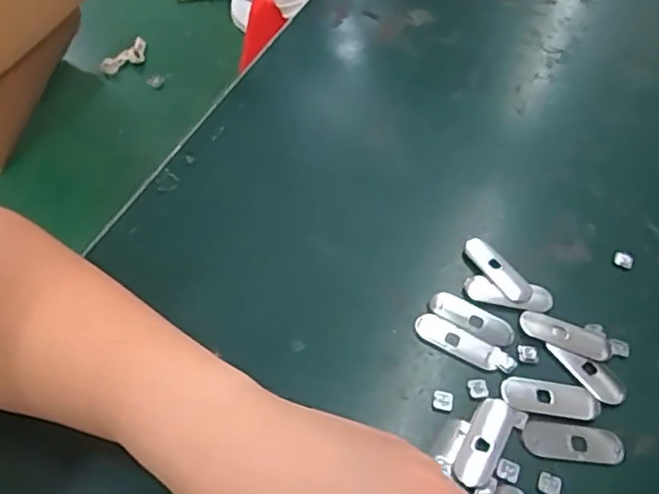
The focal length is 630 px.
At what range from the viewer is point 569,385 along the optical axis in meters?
0.35

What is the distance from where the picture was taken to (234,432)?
22.6 cm

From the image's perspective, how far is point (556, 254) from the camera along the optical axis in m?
0.40

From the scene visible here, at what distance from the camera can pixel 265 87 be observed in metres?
0.48

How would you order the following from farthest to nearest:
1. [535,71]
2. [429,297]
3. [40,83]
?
[40,83]
[535,71]
[429,297]

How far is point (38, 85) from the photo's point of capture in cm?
128.3

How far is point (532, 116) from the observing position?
0.49 meters

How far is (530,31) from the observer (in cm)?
54.5

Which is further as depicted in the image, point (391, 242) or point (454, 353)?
point (391, 242)

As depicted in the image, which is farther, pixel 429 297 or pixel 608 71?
pixel 608 71

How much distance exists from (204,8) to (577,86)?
136.4 cm

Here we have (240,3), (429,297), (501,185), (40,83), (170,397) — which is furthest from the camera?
(240,3)

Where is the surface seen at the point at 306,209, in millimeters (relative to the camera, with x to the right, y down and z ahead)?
(-16, -25, 418)

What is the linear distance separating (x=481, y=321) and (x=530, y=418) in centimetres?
6.1

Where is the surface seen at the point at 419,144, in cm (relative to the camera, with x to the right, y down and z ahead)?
(6.4, -7.4, 45.5)

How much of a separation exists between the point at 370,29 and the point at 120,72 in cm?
110.5

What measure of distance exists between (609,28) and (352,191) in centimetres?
30.1

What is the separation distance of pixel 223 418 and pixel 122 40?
153.9 cm

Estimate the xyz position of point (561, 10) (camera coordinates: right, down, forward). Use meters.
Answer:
(0.206, -0.210, 0.571)

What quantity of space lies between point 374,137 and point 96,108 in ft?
3.65

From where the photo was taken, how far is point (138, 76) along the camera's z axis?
1.48 meters

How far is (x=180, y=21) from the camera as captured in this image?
1633 mm
